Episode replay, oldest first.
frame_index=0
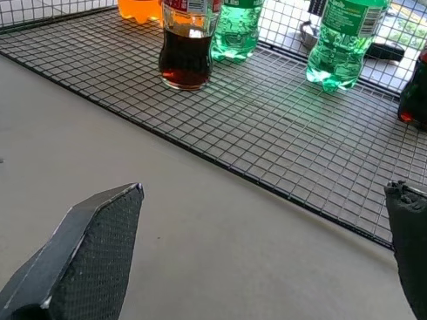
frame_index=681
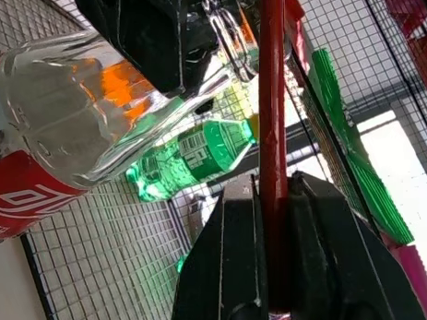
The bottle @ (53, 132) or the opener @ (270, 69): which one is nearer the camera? opener
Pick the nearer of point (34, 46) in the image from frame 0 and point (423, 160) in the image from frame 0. point (423, 160) in the image from frame 0
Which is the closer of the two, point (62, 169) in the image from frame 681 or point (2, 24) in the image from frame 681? point (62, 169) in the image from frame 681
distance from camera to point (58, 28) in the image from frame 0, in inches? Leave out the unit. 16.3
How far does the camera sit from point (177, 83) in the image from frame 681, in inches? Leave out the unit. 3.7
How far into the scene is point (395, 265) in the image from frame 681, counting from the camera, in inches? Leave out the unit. 2.4
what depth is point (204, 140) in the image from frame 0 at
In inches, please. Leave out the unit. 11.2
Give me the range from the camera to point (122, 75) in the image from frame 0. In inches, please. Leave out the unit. 13.9
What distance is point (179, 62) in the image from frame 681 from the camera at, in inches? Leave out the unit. 3.5
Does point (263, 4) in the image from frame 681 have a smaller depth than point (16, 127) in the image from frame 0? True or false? true
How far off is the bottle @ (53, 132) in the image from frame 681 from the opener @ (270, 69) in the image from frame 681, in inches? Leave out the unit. 2.9
